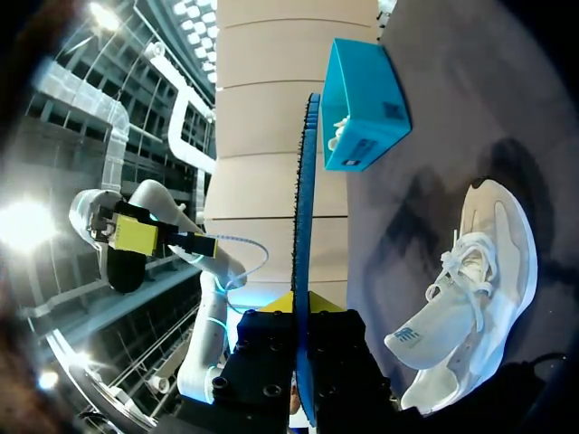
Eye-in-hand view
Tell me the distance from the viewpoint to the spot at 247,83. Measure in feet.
Approx. 5 feet

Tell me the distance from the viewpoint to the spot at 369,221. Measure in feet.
Approx. 2 feet

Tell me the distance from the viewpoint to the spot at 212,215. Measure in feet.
Approx. 5 feet

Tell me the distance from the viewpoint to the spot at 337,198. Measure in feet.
Approx. 6 feet

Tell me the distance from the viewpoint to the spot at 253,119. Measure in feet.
Approx. 6 feet

